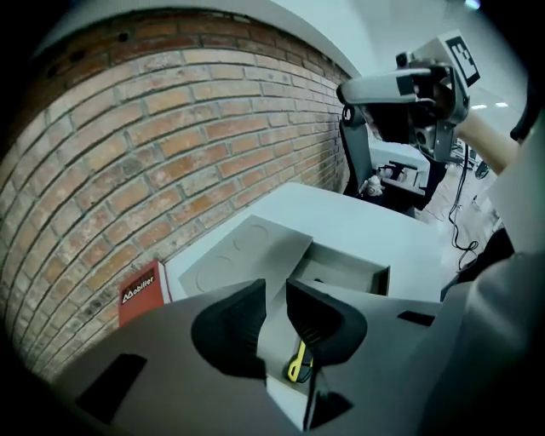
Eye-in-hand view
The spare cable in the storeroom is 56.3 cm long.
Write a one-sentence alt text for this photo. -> A wide-angle view past a black two-fingered gripper shows a white table with an open grey box beside a brick wall.
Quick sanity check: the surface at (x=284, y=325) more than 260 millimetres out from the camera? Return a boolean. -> False
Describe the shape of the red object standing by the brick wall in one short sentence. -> It is a rectangular box shape.
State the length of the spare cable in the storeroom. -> 56.3 cm
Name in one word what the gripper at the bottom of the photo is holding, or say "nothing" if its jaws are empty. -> Nothing
